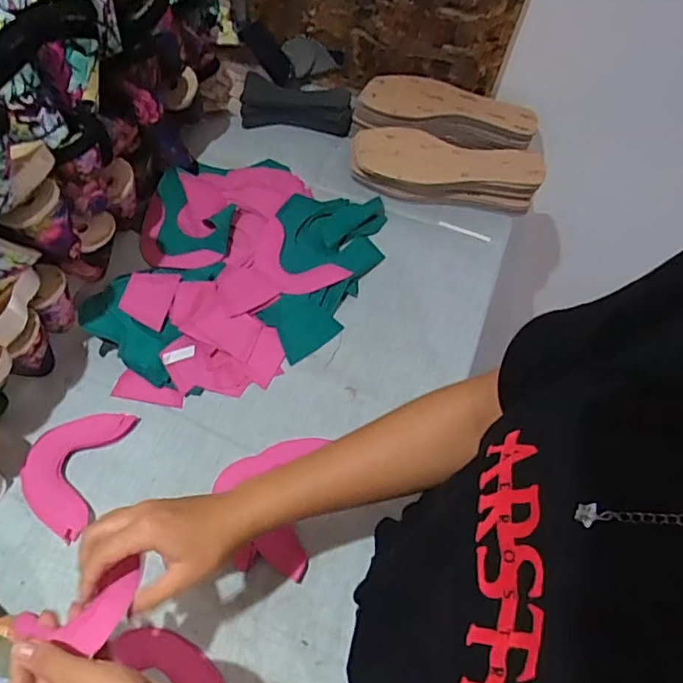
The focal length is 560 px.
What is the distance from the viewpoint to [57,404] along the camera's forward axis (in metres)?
0.609

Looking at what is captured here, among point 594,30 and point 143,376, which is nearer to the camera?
point 143,376

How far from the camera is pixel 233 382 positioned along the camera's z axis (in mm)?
639

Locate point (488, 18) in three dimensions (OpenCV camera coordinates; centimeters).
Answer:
(17.4, -38.7, 71.8)

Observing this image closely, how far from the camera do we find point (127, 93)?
0.653 meters

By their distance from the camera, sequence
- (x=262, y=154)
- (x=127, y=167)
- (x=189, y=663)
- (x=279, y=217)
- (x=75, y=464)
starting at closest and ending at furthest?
(x=189, y=663) → (x=75, y=464) → (x=127, y=167) → (x=279, y=217) → (x=262, y=154)

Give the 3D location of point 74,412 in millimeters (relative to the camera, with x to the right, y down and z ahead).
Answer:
(-299, 80, 606)

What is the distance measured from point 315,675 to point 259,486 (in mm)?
211

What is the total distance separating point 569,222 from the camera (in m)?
0.977

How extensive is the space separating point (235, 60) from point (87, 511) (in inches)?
25.45

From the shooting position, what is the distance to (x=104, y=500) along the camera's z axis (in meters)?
0.561

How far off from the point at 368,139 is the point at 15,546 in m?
0.631

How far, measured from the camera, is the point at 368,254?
73.3cm

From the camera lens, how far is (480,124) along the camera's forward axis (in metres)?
0.779

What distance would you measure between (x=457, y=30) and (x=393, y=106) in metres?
0.114

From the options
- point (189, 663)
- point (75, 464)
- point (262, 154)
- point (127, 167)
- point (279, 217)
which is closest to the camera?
point (189, 663)

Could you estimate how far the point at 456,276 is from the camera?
2.384ft

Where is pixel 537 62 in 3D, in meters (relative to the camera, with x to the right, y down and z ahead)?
(0.246, -0.351, 0.757)

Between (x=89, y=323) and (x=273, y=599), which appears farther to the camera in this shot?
(x=89, y=323)

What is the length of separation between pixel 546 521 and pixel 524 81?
703 mm

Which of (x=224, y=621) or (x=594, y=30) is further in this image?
(x=594, y=30)

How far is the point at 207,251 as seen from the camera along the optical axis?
0.710 meters

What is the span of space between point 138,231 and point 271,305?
0.701ft
